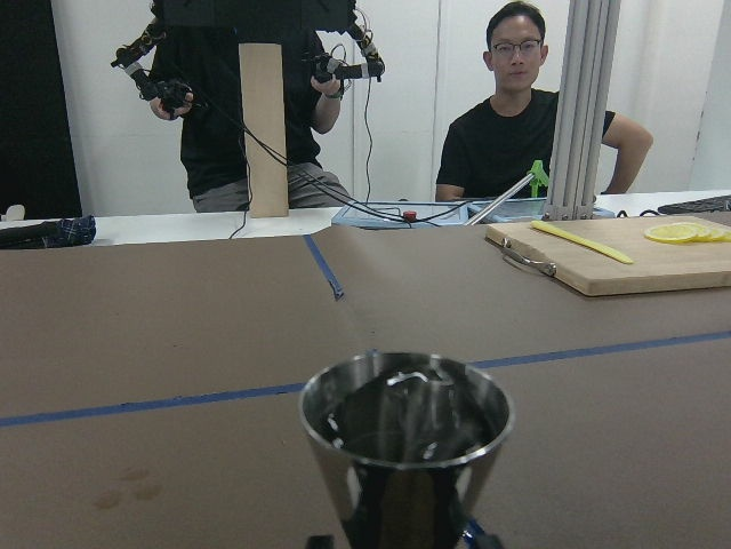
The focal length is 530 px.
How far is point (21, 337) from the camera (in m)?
0.420
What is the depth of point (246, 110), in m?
1.225
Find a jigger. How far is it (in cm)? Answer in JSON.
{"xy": [407, 429], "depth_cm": 12.8}
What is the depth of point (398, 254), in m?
0.646
